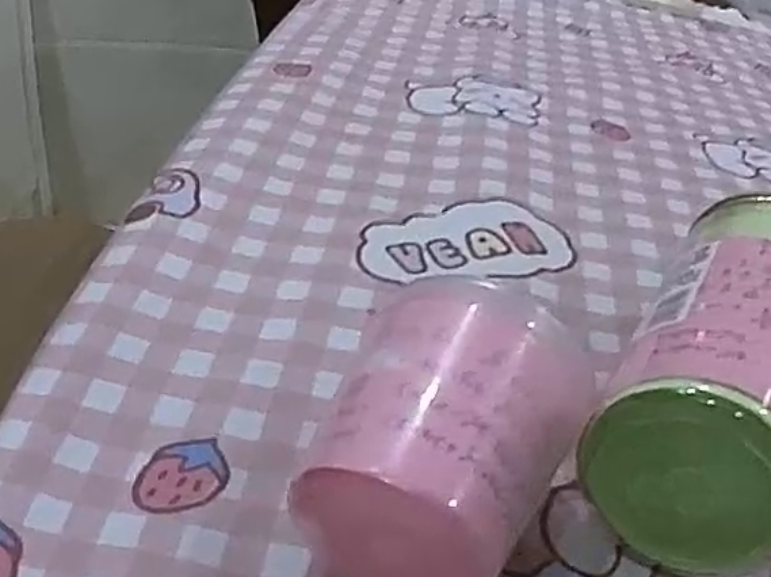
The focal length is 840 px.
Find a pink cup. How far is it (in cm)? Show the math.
Pixel: (468, 394)
Endpoints: (341, 390), (540, 499)
Apparent size = sqrt((540 - 341)^2 + (499 - 390)^2) = 227 px
Physical size ≈ 5.6 cm
Distance = focal length * physical size / apparent size = 840 * 5.6 / 227 = 20.7 cm
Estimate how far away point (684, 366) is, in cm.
21.0
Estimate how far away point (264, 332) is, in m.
0.290
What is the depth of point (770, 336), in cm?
21.9
